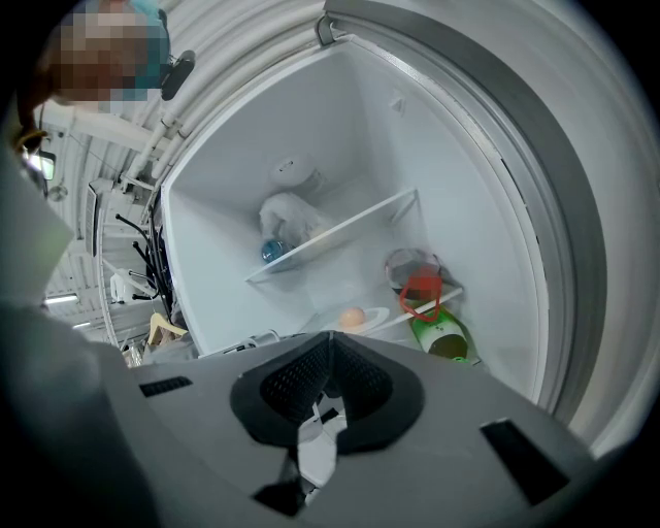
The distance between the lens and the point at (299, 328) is 44.4 centimetres.
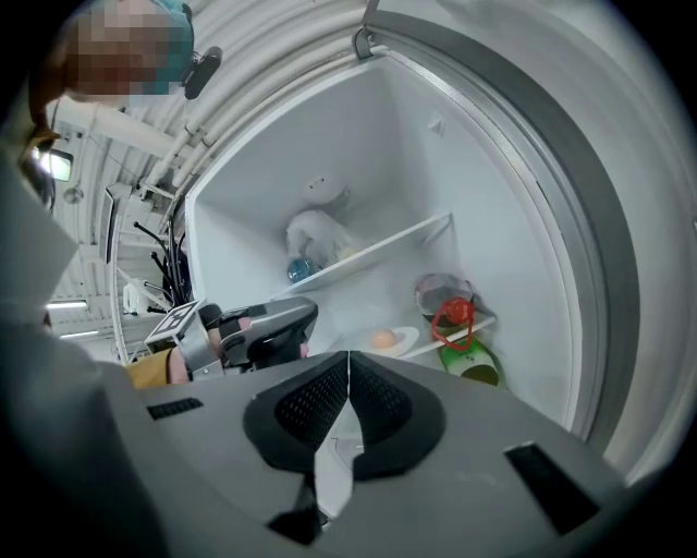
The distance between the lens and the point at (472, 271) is 25.4 centimetres.
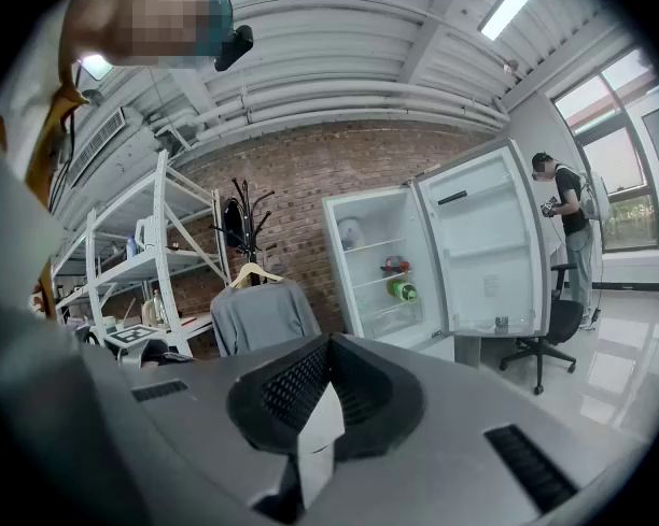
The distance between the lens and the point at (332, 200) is 72.0 centimetres.
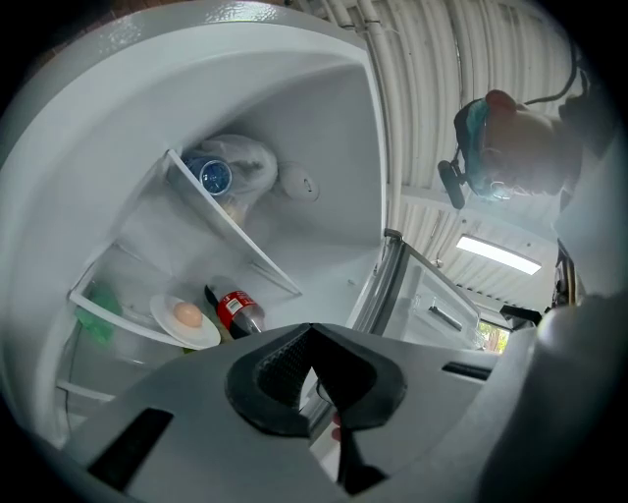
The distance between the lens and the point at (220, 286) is 44.9 centimetres.
